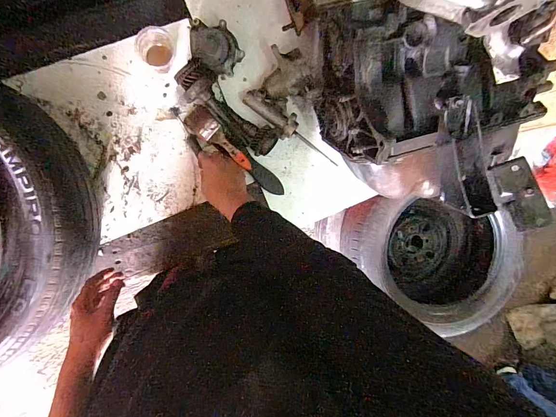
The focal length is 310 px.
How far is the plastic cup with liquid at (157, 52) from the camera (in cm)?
60.5
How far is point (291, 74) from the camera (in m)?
0.597
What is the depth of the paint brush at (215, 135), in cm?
63.5
